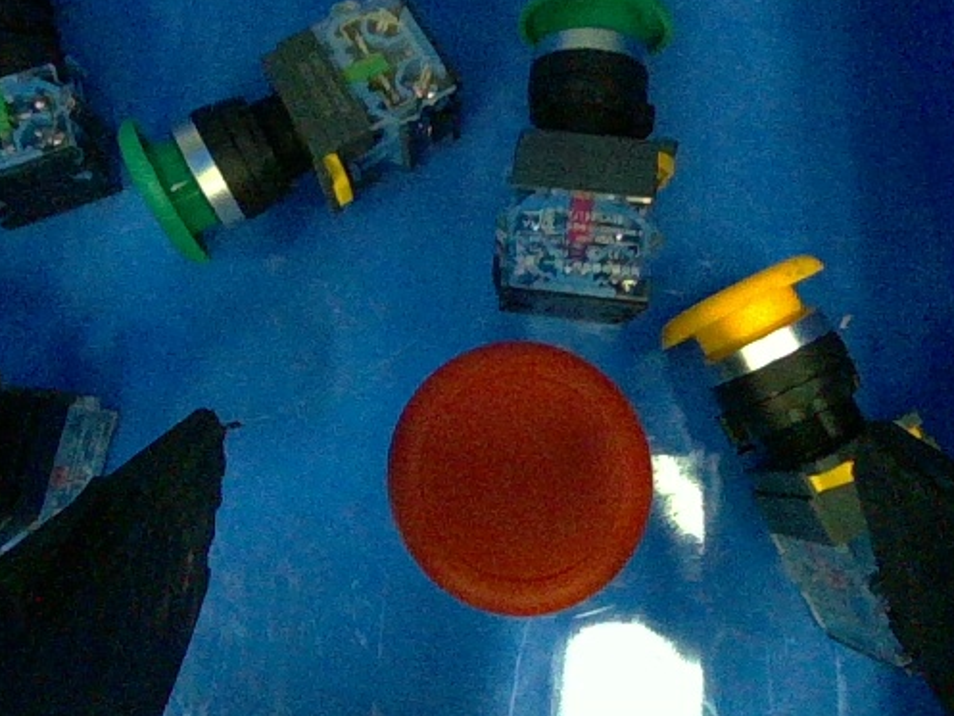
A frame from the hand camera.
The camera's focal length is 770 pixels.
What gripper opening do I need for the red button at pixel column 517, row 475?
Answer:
The width across the red button at pixel column 517, row 475 works out to 0.04 m.
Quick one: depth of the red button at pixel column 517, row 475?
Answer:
The red button at pixel column 517, row 475 has a depth from the camera of 0.11 m.
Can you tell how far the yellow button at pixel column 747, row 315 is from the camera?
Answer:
Judging by eye, the yellow button at pixel column 747, row 315 is 0.16 m from the camera.
